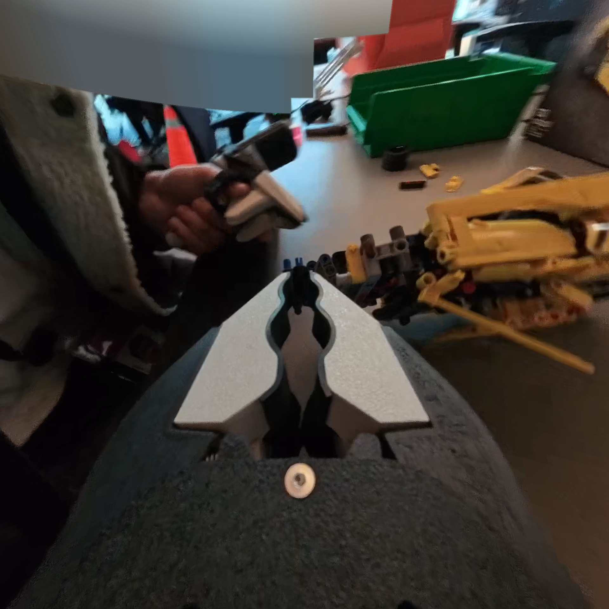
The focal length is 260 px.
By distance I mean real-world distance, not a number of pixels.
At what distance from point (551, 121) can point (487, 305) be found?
49.8cm

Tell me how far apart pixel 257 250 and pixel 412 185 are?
0.888 ft

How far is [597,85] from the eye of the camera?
36.0 cm

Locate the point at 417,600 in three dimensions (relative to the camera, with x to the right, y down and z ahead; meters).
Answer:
(0.016, 0.043, 0.037)

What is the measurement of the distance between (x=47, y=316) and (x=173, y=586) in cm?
30.2

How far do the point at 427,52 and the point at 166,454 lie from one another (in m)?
1.214

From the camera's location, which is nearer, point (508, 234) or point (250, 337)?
point (250, 337)

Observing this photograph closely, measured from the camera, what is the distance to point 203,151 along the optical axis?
0.954m

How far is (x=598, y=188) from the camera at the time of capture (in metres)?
0.133

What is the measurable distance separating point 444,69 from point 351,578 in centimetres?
81.0

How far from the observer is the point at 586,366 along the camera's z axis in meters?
0.161

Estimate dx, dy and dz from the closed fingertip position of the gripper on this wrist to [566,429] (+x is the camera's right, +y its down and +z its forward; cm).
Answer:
(17.1, 9.7, 1.4)

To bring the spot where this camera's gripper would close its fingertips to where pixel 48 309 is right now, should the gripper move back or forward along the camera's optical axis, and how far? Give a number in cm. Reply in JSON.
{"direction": "forward", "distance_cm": 8.8}

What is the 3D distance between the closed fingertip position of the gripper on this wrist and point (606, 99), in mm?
536

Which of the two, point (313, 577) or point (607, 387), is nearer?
point (313, 577)

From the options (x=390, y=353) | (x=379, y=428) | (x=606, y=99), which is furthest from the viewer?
(x=606, y=99)

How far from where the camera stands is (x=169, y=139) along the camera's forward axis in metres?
1.931

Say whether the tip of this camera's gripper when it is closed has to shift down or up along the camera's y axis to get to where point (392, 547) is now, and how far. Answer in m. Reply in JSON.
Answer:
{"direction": "down", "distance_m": 0.055}

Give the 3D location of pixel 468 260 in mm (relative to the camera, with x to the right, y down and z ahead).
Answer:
(89, -23, 138)

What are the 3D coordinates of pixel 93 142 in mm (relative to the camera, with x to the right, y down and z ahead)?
(-148, -113, 179)

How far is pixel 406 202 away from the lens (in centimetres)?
38.1

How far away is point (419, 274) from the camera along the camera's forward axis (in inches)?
6.24

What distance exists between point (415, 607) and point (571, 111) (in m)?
0.633

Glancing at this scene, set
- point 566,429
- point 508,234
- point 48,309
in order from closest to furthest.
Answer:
point 508,234 < point 566,429 < point 48,309

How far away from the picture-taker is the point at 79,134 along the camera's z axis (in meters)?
0.171

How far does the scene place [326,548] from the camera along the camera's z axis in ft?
0.136

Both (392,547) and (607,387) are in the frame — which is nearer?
(392,547)
